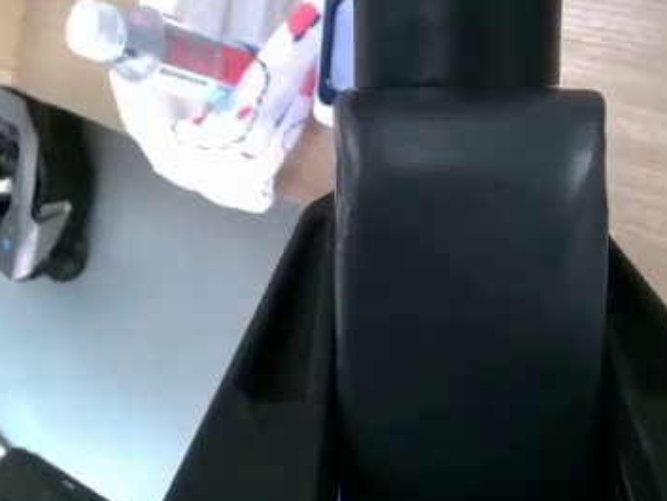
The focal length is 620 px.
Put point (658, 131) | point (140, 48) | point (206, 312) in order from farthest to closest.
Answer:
point (206, 312)
point (140, 48)
point (658, 131)

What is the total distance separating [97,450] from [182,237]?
796mm

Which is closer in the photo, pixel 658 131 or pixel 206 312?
pixel 658 131

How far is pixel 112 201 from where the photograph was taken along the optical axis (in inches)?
82.44

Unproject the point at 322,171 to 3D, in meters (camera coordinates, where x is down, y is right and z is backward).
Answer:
(-0.070, -0.009, -0.548)

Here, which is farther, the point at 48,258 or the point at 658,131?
the point at 48,258

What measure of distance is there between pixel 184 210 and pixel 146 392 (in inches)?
22.19

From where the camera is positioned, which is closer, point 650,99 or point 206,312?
point 650,99

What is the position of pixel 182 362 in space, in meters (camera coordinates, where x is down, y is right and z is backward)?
(0.320, -0.430, -1.825)

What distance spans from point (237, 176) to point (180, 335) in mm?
1346

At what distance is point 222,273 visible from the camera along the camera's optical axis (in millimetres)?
1725

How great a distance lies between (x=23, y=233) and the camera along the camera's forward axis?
2.022 meters

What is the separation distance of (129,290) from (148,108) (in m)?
1.570

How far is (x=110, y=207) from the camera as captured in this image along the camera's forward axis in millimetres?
2101

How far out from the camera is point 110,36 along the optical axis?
439 millimetres

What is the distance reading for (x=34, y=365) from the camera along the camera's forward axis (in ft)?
7.788

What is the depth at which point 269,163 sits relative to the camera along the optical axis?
0.547 meters

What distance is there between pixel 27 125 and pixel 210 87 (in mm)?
1751

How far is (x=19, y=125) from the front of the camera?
2.043 metres

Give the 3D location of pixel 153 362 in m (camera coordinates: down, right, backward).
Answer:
(0.334, -0.533, -1.910)

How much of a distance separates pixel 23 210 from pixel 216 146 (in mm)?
1744

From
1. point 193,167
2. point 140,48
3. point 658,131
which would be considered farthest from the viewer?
point 193,167

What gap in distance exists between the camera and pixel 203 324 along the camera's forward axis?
5.811 feet
